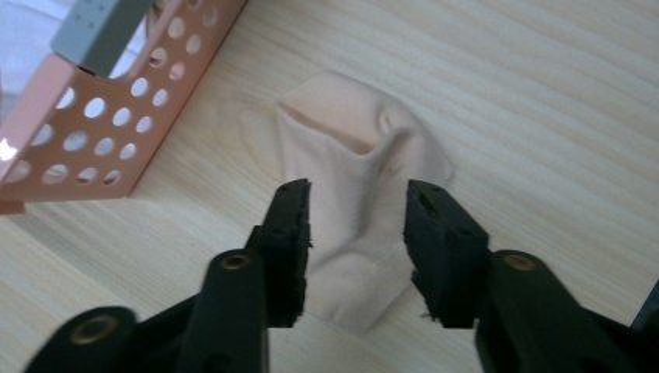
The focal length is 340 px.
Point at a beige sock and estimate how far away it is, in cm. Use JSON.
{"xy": [358, 145], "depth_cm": 17.1}
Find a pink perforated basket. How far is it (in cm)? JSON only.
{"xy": [87, 123], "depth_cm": 13.0}
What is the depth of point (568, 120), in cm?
16.3
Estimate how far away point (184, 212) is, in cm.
18.1
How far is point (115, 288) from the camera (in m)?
0.182
